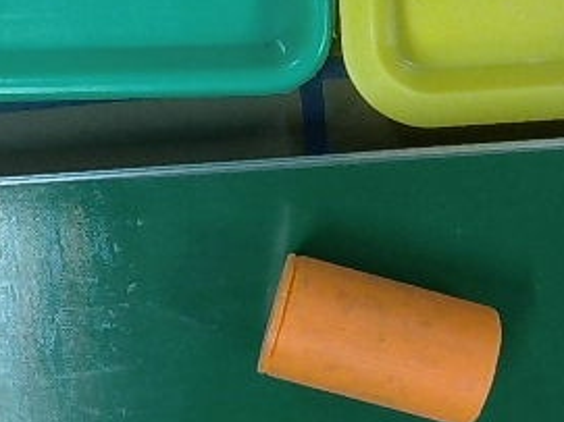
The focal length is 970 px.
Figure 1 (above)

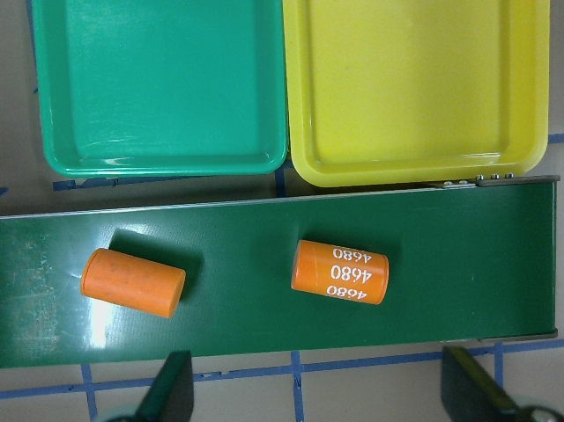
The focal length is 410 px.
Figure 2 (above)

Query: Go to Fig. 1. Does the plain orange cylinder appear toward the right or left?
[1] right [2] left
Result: 1
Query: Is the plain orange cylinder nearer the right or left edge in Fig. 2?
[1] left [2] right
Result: 1
